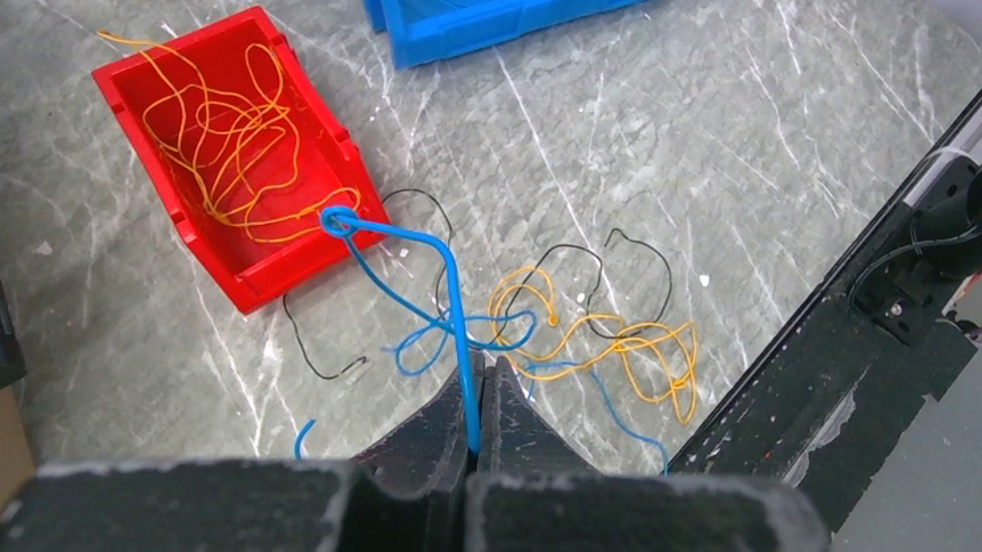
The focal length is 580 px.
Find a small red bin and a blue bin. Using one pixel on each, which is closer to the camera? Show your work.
Small red bin: pixel (258, 269), depth: about 38.1 cm
Blue bin: pixel (528, 5), depth: about 46.2 cm
Depths: 38.1 < 46.2
Closer to the camera: small red bin
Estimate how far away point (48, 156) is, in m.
0.432
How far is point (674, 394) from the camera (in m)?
0.439
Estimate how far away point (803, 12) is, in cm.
56.9
